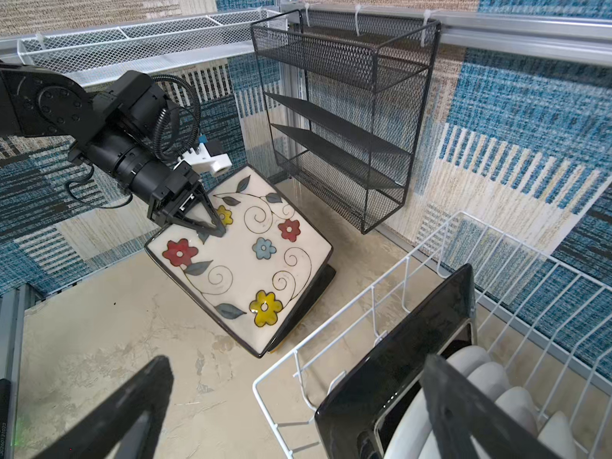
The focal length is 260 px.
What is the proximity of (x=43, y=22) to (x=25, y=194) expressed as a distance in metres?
0.294

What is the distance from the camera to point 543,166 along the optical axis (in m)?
0.372

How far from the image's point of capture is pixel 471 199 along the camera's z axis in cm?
47.1

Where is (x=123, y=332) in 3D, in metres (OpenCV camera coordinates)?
(-0.346, 0.181, 0.478)

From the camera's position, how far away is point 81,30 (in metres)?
0.423

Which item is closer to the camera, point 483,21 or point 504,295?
point 483,21

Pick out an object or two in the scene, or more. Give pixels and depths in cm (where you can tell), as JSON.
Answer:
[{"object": "black-backed square plate", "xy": [403, 369], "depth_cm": 22.4}, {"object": "dish rack", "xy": [407, 258]}, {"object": "black mesh shelf", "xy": [339, 119]}, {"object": "floral square plate", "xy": [253, 270], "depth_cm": 39.9}]

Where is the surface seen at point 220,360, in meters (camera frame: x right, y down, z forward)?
(-0.147, 0.208, 0.439)

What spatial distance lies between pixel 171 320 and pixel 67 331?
0.201 metres

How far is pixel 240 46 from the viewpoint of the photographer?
0.560m

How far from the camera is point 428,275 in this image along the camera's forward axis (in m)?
0.537

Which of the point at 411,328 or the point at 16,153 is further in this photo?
the point at 16,153

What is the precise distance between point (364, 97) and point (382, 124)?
0.286ft

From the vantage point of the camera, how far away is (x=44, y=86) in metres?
0.238

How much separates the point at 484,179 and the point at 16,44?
2.513 feet

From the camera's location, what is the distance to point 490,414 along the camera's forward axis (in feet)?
0.227

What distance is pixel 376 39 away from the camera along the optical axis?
0.434 metres

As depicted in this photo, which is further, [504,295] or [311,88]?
[311,88]
